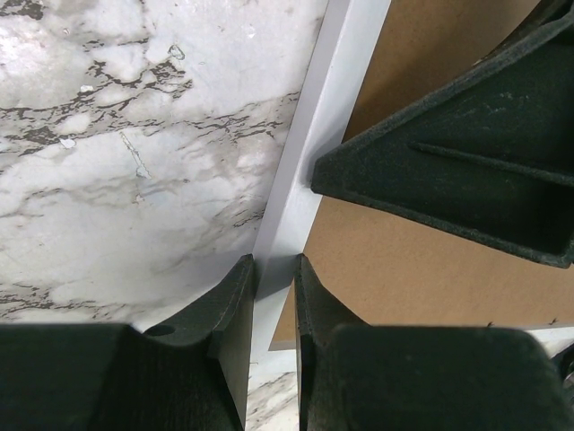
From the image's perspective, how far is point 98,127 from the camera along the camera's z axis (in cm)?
11.0

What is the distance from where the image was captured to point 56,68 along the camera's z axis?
0.099 meters

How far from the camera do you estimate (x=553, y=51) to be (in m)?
0.089

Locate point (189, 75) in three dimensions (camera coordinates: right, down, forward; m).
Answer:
(-0.033, -0.047, 0.114)

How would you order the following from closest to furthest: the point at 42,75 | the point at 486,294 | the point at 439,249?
1. the point at 42,75
2. the point at 439,249
3. the point at 486,294

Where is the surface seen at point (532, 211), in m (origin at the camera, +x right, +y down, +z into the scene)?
(0.074, -0.003, 0.107)

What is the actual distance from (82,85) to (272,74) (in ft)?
0.199

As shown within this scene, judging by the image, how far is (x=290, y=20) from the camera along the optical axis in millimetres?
120

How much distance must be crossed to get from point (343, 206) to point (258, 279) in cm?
4.9

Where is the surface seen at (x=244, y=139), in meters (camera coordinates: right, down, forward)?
(-0.017, -0.030, 0.131)

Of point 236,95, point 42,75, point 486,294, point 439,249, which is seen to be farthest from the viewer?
point 486,294

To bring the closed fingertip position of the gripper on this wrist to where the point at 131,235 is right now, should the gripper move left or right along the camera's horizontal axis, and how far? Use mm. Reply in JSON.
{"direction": "left", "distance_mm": 52}

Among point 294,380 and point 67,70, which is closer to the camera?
point 67,70

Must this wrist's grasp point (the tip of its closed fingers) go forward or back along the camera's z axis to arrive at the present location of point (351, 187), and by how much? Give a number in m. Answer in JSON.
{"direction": "back", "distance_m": 0.029}

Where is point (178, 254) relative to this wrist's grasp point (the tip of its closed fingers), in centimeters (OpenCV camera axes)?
(-3.8, -0.5, -0.9)

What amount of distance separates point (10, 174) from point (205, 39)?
0.073 metres

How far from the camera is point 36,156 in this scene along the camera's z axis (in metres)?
0.106

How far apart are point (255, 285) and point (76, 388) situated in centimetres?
11.5

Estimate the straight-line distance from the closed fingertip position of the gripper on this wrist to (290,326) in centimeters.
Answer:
4.1

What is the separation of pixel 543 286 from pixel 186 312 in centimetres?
29.2

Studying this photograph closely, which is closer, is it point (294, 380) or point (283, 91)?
point (283, 91)

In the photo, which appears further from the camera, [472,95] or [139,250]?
[139,250]

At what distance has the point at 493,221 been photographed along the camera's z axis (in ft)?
0.365

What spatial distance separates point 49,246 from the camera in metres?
0.119

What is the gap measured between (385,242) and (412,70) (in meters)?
0.081

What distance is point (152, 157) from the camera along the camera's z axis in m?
0.120

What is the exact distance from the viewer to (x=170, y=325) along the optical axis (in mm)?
77
